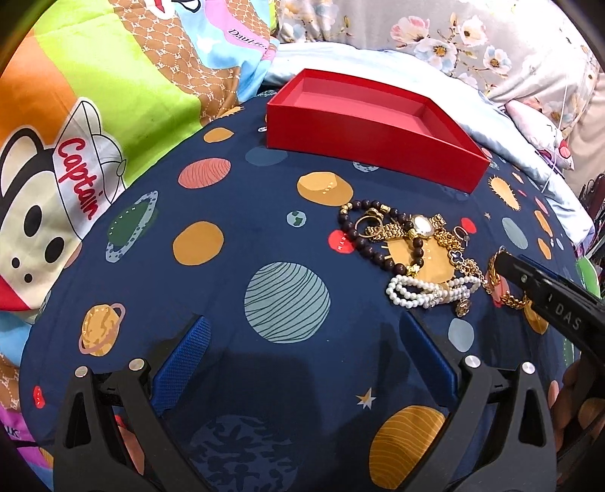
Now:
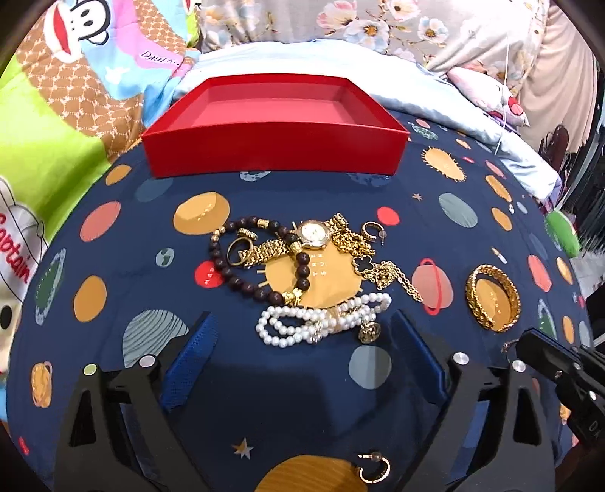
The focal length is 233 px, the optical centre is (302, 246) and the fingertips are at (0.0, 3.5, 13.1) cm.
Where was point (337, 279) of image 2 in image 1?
[438, 265]
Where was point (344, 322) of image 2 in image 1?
[451, 294]
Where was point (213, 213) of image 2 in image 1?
[337, 190]
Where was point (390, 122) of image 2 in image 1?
[472, 147]
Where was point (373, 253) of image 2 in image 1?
[462, 250]
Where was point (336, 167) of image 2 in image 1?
[429, 177]
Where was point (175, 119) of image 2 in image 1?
[285, 98]
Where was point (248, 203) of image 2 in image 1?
[363, 189]
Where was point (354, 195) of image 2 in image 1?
[445, 203]
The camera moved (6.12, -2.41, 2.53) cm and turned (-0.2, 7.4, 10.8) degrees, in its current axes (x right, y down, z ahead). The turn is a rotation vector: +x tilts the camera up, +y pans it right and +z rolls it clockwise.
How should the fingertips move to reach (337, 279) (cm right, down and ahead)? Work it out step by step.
In image 1: (438, 265)
Lens distortion: too large to triangulate
Depth ≈ 13.8 cm
Right of the camera = (x - centre x) × depth / focal length = (337 - 302) × 13.8 / 233 = 2.1 cm
Down from the camera = (y - centre y) × depth / focal length = (279 - 246) × 13.8 / 233 = 2.0 cm
Offset = (right, down, depth) - fingertips = (2.1, 2.0, 13.8) - (0.0, 3.5, 13.1) = (2.1, -1.5, 0.7) cm
Between the fingers? maybe
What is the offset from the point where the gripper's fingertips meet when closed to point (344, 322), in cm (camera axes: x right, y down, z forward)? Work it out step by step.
In image 1: (451, 294)
Lens distortion: too large to triangulate
Depth ≈ 10.9 cm
Right of the camera ≈ 2.0 cm
Down from the camera ≈ 3.8 cm
Offset = (right, down, depth) - fingertips = (2.0, 3.8, 10.9) - (0.0, 3.5, 13.1) = (2.0, 0.3, -2.2) cm
Between the fingers? maybe
